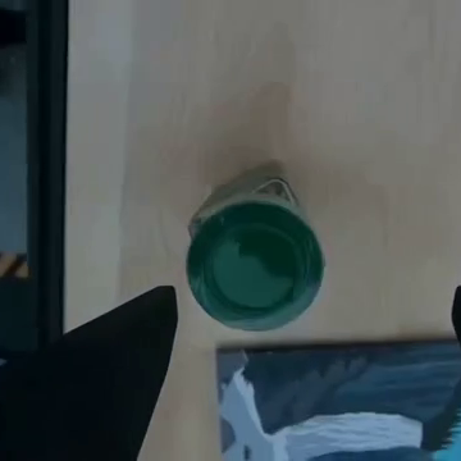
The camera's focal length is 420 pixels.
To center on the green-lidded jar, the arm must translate left.
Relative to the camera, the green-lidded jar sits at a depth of 126 millimetres.
